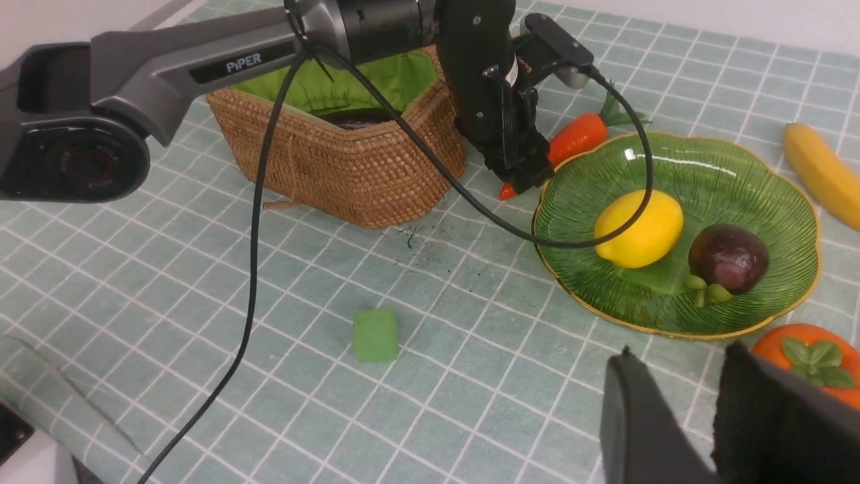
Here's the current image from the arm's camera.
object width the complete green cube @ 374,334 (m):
0.04
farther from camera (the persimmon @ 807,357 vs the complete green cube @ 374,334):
complete green cube
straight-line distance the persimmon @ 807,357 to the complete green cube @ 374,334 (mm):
339
